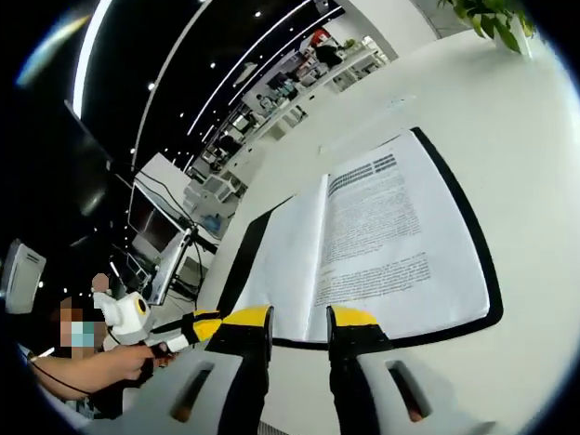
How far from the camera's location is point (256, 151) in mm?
2572

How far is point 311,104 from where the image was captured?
81.13 inches

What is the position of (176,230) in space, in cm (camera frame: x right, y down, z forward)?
(-36.9, 4.1, 55.9)

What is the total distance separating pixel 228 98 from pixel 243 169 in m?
3.77

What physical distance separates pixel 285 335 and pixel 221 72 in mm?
5470

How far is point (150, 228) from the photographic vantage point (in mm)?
615

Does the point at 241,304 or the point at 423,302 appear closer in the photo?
the point at 423,302

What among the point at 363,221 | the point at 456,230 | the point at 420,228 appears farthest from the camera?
the point at 363,221

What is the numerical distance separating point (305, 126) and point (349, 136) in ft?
1.55

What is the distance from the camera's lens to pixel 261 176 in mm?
855

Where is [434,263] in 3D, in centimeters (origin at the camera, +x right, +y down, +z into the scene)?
(12.6, 3.9, 13.4)

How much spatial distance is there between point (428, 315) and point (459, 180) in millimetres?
157

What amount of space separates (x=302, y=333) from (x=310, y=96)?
2398mm

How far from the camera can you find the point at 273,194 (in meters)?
0.57

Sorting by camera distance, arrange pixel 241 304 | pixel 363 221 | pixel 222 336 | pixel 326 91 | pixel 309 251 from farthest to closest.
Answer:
pixel 326 91 > pixel 241 304 > pixel 309 251 > pixel 363 221 > pixel 222 336

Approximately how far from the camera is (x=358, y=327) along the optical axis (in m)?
0.08

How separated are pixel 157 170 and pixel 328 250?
16.064 feet

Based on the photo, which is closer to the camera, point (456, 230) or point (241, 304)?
point (456, 230)

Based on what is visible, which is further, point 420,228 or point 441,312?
point 420,228

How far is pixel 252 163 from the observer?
8.839ft

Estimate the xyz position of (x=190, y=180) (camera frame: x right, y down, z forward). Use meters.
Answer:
(-2.416, -0.897, 4.258)

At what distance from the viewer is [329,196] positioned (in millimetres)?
327

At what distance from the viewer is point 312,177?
45.4 cm
